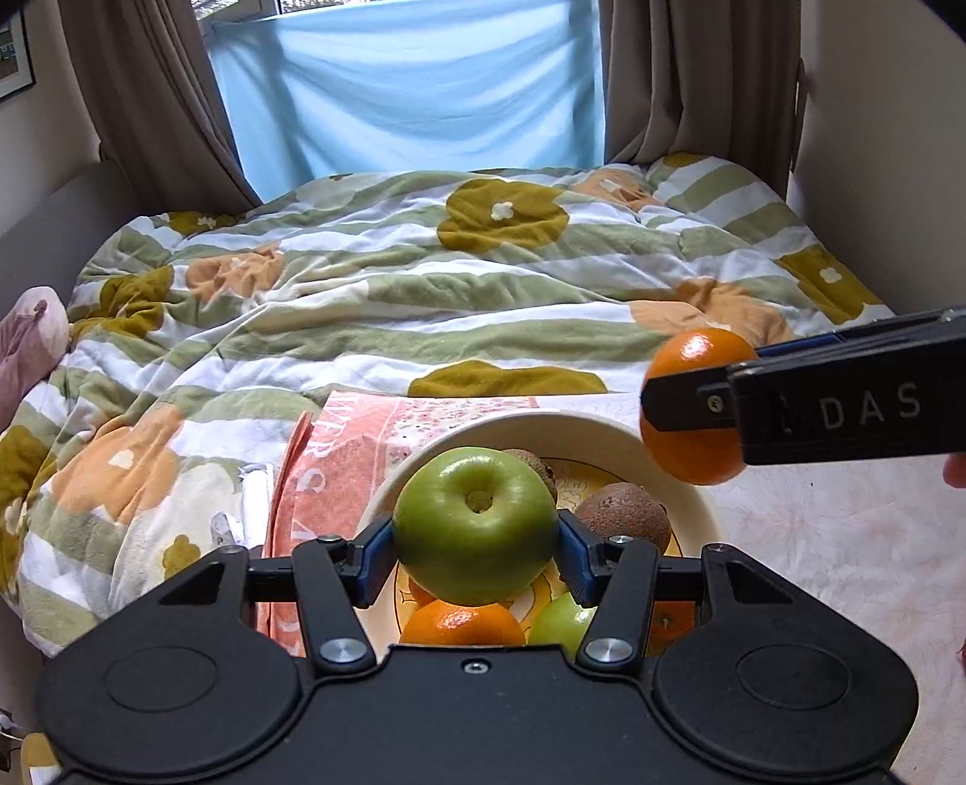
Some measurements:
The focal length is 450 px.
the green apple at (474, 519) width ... 5 cm
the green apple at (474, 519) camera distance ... 13 cm
